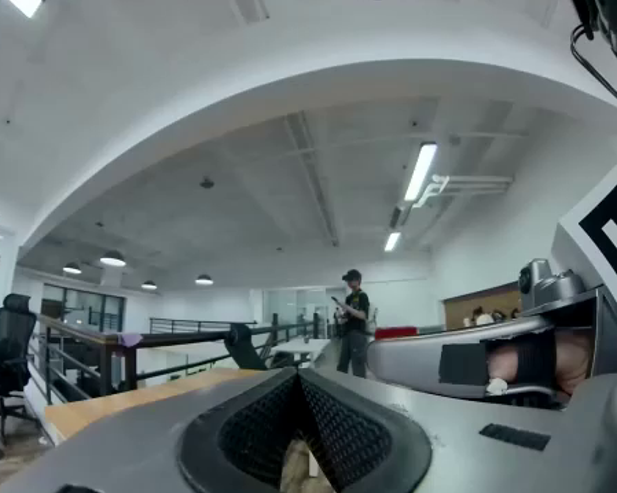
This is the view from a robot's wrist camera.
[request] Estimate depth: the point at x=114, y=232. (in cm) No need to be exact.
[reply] 393
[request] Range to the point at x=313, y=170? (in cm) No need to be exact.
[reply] 318
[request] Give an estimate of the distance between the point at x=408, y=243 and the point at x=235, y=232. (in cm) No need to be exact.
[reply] 474
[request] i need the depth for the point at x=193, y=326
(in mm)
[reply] 5573
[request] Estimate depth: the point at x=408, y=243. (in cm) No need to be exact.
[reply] 570
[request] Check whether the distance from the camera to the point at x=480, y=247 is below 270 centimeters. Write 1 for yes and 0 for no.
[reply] 0
